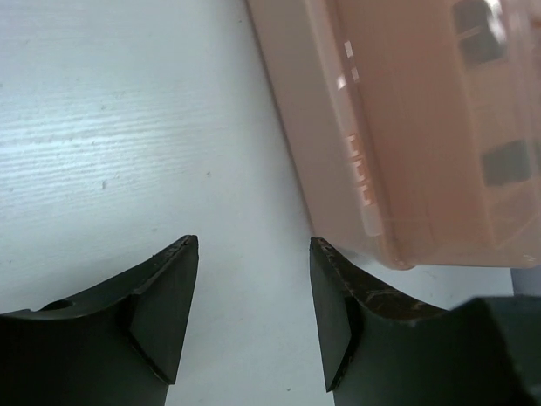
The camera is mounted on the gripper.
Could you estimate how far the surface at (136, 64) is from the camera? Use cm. About 28.4 centimeters.
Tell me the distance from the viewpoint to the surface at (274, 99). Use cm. Approximately 35.0 centimeters.
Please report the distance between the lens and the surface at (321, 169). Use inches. 12.2 inches.
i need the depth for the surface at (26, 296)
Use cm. Its depth is about 24.2 centimeters.
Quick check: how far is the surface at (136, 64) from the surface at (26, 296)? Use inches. approx 7.9 inches
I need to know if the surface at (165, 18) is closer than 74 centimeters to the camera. yes
